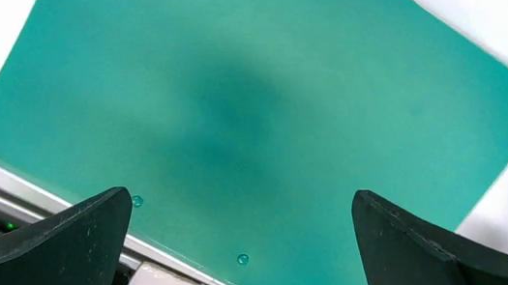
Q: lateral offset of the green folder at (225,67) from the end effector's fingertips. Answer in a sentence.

It's 0.015 m left.

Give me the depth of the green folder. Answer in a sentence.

I'd estimate 0.252 m.

